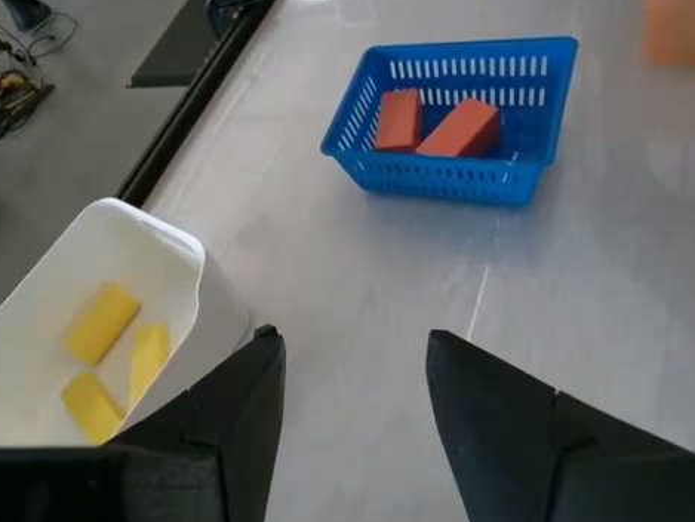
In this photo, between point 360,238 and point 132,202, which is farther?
point 132,202

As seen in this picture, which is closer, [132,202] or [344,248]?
[344,248]

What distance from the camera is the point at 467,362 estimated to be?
0.286 ft

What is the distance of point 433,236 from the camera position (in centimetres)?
34.4

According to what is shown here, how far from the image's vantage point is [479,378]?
0.081 m

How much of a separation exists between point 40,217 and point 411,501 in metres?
2.233

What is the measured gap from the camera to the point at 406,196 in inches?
14.52

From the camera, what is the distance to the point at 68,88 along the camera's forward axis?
8.227 feet

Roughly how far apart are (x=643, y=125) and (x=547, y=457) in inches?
13.86

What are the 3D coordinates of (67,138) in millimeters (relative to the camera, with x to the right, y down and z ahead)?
(-1378, -601, 2257)

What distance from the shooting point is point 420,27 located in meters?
0.477

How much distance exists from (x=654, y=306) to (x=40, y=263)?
1.305 feet

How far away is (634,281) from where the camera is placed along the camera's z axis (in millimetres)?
290

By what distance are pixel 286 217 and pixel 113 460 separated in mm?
364

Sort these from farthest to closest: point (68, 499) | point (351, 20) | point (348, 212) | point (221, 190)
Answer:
point (351, 20) → point (221, 190) → point (348, 212) → point (68, 499)

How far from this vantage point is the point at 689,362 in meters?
0.261

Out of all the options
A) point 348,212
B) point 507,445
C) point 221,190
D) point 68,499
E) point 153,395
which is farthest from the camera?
point 221,190

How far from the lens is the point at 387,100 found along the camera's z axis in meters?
0.387

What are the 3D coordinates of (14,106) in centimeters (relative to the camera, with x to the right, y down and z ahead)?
(-186.5, -86.7, 253.9)

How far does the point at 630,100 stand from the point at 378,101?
18.3 centimetres

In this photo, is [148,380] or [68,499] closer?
[68,499]

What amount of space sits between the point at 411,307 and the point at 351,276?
0.050 meters

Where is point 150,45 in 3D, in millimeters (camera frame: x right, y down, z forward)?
(-1042, -1138, 2459)
